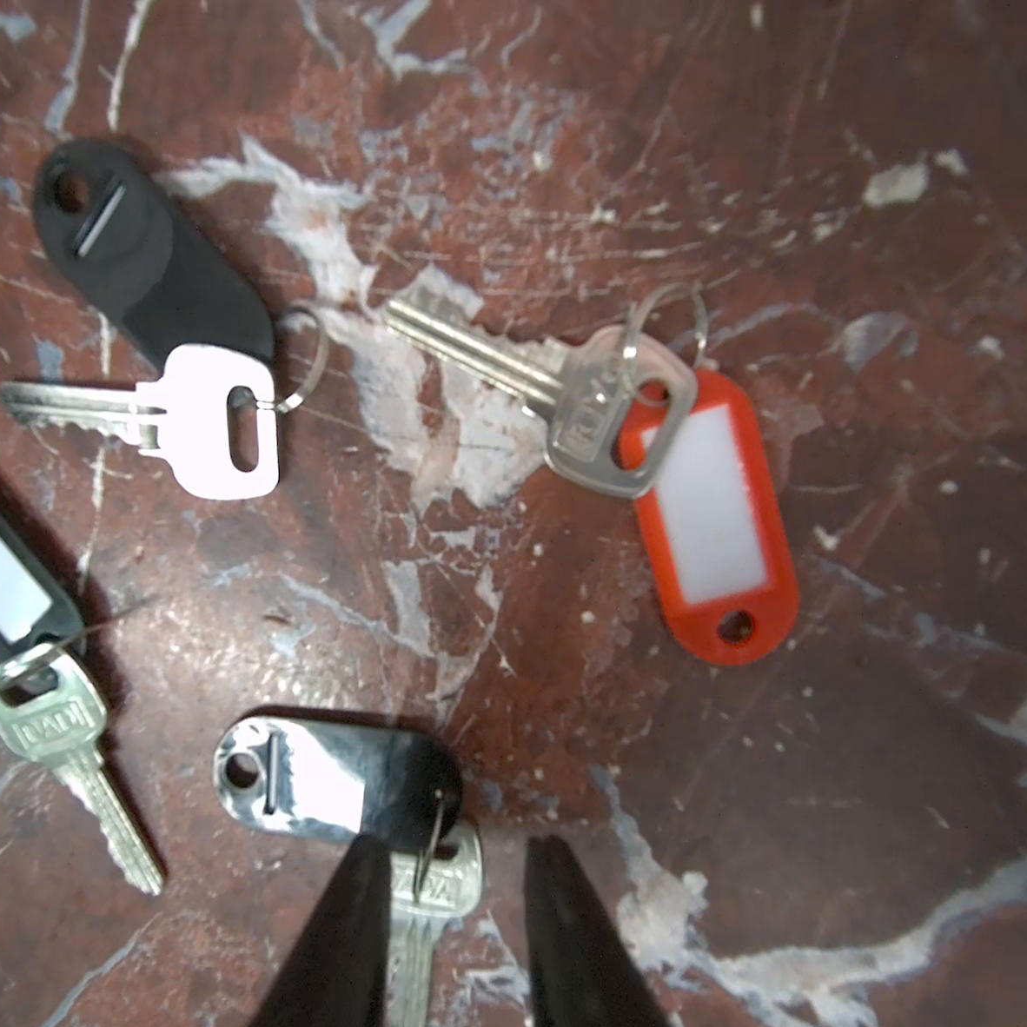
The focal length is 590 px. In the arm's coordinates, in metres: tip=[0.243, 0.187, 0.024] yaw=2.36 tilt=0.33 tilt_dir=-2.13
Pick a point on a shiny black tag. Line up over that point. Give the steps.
Shiny black tag: pixel (334, 786)
Going straight down, the gripper lands at: (466, 794)
Offset right in the picture: about -0.025 m
Offset up in the picture: about 0.000 m
Picture right, in the arm's axes = (cos(yaw), sin(yaw)) = (cos(2.36), sin(2.36)) = (-0.710, 0.704)
Picture up, in the arm's axes = (-sin(yaw), cos(yaw)) = (-0.704, -0.710)
Move = offset right * picture right + offset up * picture up = -0.025 * (-0.710, 0.704) + 0.000 * (-0.704, -0.710) = (0.018, -0.018) m
New position = tip + move = (0.243, 0.187) + (0.018, -0.018) = (0.261, 0.169) m
Distance to move = sqrt(0.018^2 + (-0.018)^2) = 0.025 m
Lined up before moving (within 0.02 m)? 0.025 >= 0.02, so no
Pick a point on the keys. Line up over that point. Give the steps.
Keys: pixel (218, 424)
Going straight down, the gripper lands at: (466, 794)
Offset right in the picture: about -0.044 m
Offset up in the picture: about 0.065 m
Picture right, in the arm's axes = (cos(yaw), sin(yaw)) = (cos(2.36), sin(2.36)) = (-0.710, 0.704)
Picture up, in the arm's axes = (-sin(yaw), cos(yaw)) = (-0.704, -0.710)
Move = offset right * picture right + offset up * picture up = -0.044 * (-0.710, 0.704) + 0.065 * (-0.704, -0.710) = (-0.015, -0.077) m
New position = tip + move = (0.243, 0.187) + (-0.015, -0.077) = (0.228, 0.110) m
Distance to move = sqrt((-0.015)^2 + (-0.077)^2) = 0.078 m
Lined up before moving (within 0.02 m)? 0.078 >= 0.02, so no
